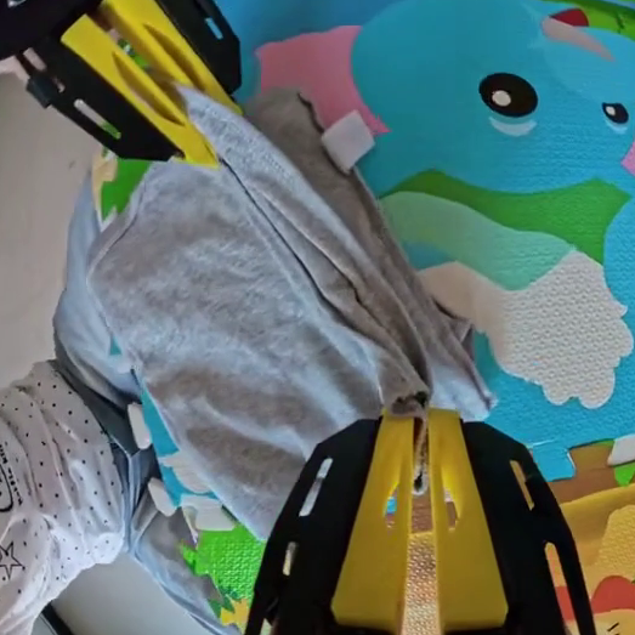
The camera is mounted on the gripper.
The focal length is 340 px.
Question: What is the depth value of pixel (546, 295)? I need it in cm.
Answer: around 22.4 centimetres

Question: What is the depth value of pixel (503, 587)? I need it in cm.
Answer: around 4.4 centimetres

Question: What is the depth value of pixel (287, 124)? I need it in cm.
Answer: around 26.6 centimetres

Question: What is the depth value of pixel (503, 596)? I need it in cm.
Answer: around 4.2 centimetres

